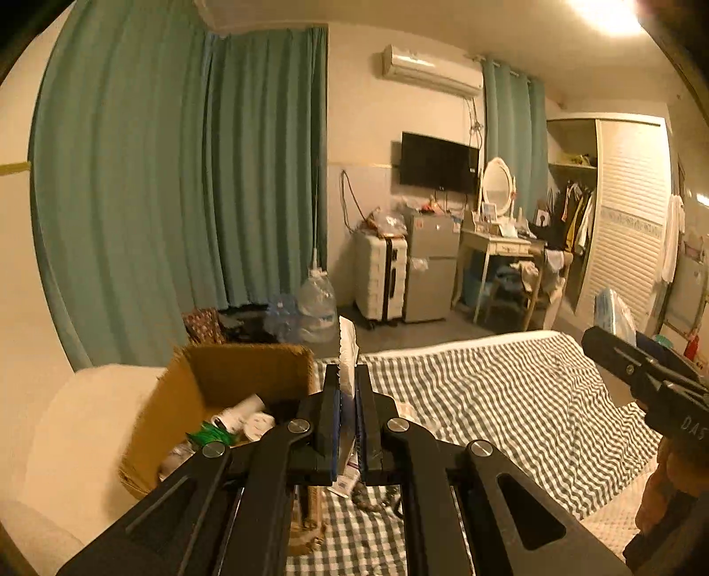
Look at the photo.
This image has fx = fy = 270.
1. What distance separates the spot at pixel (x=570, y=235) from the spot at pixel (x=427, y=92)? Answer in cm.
176.9
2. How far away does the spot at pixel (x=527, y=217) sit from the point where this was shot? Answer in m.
2.030
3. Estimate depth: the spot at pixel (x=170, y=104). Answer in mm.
936
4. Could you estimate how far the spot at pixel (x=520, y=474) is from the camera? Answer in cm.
4.8
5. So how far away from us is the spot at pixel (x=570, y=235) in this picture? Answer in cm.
179.6
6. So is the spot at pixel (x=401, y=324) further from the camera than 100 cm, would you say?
yes
